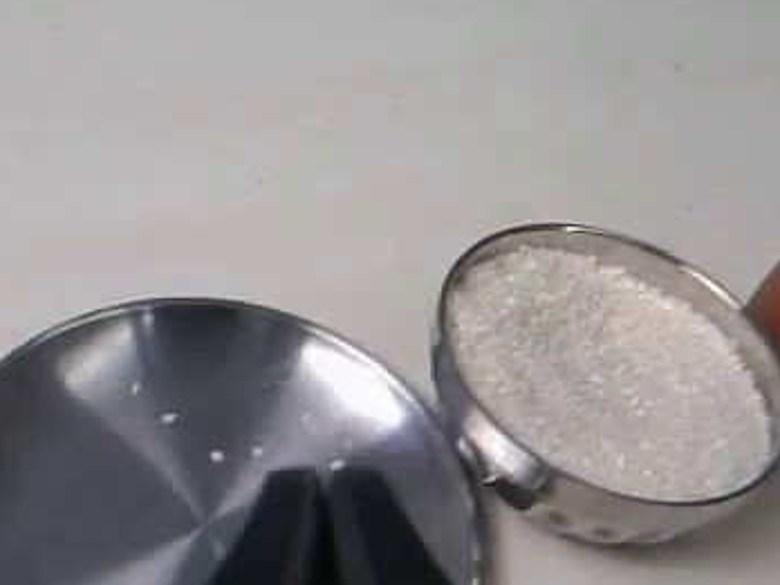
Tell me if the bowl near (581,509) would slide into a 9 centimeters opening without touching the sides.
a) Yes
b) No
b) No
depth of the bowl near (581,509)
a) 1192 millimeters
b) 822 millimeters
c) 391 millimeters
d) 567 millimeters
c) 391 millimeters
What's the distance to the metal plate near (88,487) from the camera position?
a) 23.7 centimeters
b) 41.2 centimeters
b) 41.2 centimeters
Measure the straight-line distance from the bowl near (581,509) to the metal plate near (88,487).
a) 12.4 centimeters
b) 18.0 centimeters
b) 18.0 centimeters
